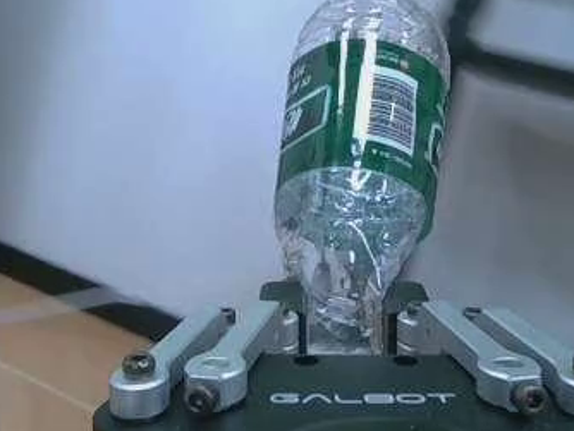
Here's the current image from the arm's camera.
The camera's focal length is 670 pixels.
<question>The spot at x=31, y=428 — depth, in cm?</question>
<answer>89.1 cm</answer>
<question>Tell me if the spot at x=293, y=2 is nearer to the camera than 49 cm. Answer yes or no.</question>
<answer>no</answer>
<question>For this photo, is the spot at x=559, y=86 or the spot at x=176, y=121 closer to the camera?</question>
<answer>the spot at x=559, y=86</answer>
